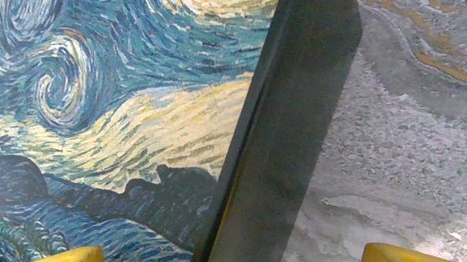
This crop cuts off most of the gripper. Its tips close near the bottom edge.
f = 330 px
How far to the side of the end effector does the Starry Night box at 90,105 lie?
The lateral offset of the Starry Night box at 90,105 from the gripper fingertips is 0.045 m left.
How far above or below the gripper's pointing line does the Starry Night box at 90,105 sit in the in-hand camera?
On the wrist cam picture, the Starry Night box at 90,105 is away from where the fingers aim, vertically, by 0.038 m up.
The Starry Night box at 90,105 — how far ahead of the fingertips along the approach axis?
Only counting the approach direction, the Starry Night box at 90,105 is forward of the fingertip plane by 0.028 m.
